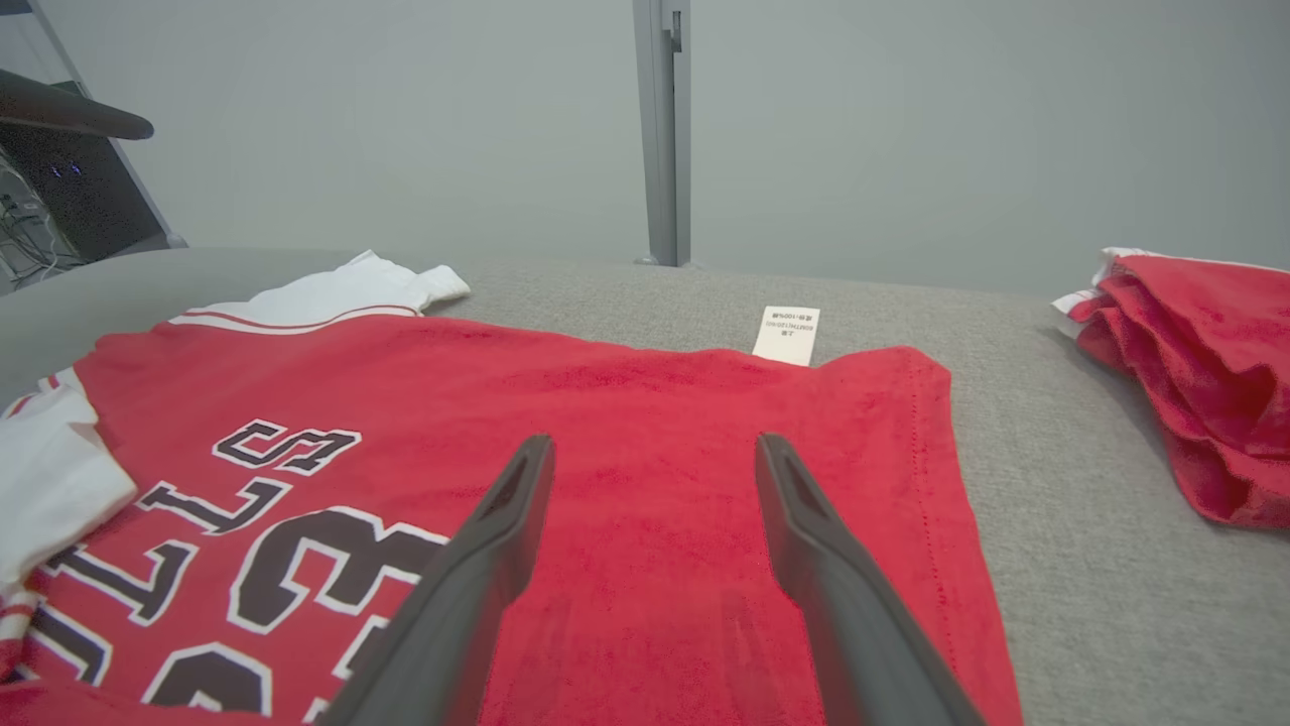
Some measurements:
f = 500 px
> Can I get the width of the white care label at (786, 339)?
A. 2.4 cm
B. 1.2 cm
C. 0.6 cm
A.
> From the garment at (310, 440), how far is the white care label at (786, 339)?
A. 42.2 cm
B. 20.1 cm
B.
